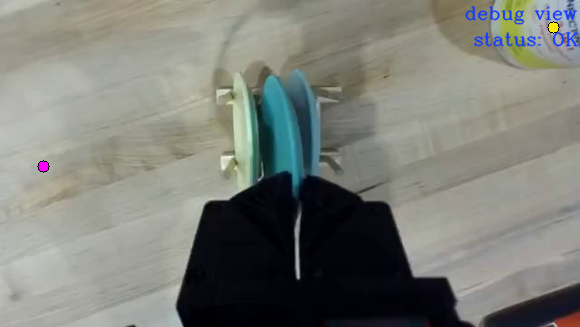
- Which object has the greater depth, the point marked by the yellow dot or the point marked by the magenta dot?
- The point marked by the magenta dot.
